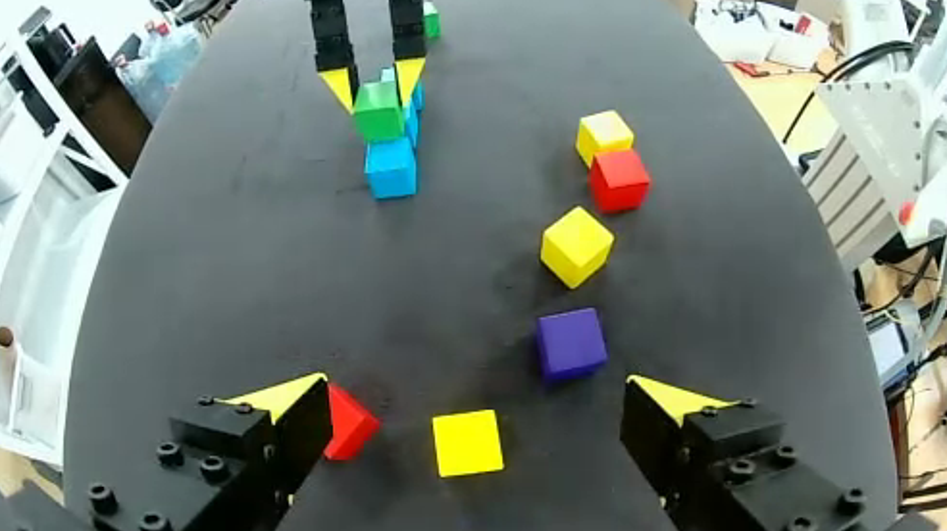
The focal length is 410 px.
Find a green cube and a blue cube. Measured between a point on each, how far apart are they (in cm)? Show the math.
Green cube: at (376, 108), depth ≈ 24.8 cm
Blue cube: at (389, 158), depth ≈ 26.7 cm
Difference in the image plane ≈ 3.1 cm
Depth difference = 26.7 - 24.8 = 1.9 cm
Distance = √(difference in the image plane² + depth difference²) = √(3.1² + 1.9²) = 3.6 cm
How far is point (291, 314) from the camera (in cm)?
24.4
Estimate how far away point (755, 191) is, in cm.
27.0
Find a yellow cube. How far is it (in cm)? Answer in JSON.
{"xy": [466, 437], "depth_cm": 17.4}
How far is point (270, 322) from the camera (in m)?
0.241
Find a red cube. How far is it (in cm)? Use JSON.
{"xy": [620, 177], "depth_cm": 24.7}
